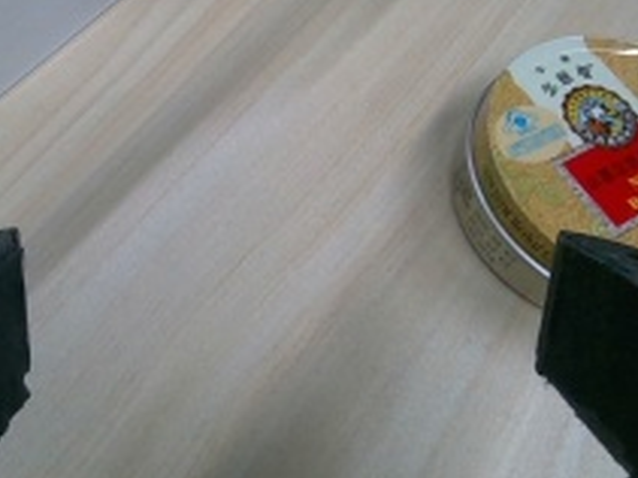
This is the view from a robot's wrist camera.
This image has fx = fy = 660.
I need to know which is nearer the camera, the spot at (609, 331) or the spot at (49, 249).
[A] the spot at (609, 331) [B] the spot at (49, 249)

[A]

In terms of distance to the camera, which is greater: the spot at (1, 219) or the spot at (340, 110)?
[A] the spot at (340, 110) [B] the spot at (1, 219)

[A]

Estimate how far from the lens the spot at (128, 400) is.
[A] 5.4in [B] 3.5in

[A]

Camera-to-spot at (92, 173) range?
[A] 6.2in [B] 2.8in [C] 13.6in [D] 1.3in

[A]

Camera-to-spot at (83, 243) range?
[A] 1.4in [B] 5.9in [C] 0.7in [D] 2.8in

[B]

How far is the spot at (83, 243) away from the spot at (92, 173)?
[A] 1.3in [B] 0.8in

[B]

